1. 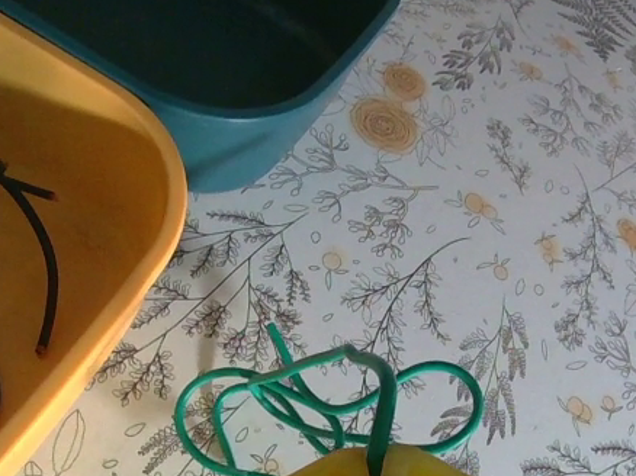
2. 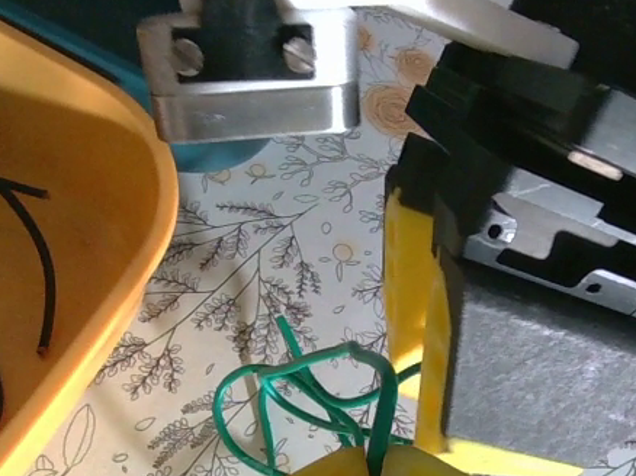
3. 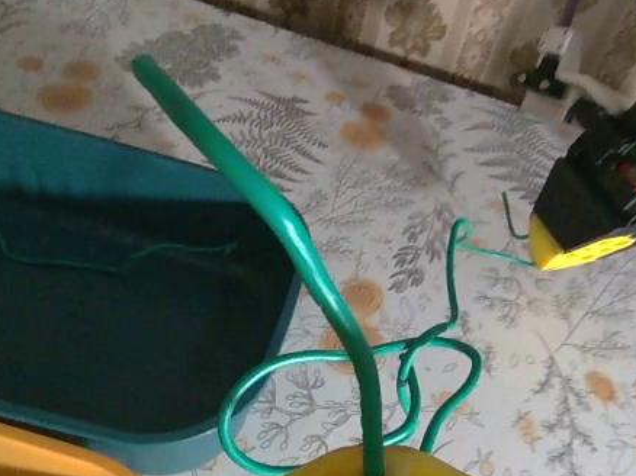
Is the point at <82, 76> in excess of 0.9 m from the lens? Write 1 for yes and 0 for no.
0
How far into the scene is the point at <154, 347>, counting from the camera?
0.316 m
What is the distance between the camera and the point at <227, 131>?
0.466 m
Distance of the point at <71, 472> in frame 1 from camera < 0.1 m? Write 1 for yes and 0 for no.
0
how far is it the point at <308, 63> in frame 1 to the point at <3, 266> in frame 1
0.182 m
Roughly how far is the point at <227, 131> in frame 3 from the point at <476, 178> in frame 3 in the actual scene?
0.209 m
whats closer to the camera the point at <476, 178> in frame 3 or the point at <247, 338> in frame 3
The point at <247, 338> in frame 3
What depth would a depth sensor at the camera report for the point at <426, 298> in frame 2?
0.155 m
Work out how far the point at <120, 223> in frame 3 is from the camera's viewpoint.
0.368 m
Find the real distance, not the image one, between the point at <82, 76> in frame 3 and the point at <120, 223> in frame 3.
0.184 m
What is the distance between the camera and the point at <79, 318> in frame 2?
0.208 m
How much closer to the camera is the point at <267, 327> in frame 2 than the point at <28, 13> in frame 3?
0.314 m
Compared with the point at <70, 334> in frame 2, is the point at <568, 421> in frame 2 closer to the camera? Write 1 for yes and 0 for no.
1
